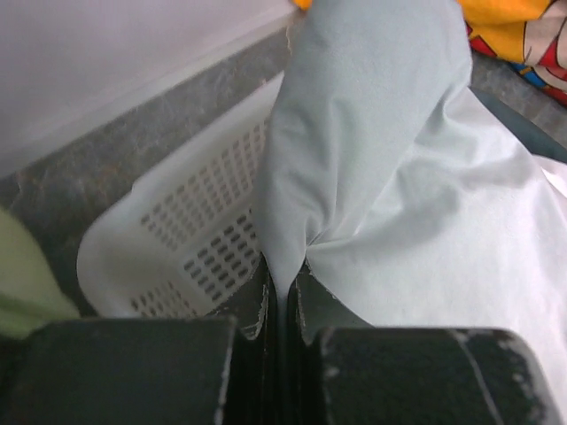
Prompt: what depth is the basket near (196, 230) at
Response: The basket near (196, 230) sits about 0.30 meters away.

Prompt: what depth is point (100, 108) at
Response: Point (100, 108) sits about 0.33 meters away.

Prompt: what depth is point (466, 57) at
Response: Point (466, 57) sits about 0.14 meters away.

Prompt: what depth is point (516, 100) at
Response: Point (516, 100) sits about 0.43 meters away.

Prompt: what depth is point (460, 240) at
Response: Point (460, 240) sits about 0.15 meters away.

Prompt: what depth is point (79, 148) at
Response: Point (79, 148) sits about 0.32 meters away.

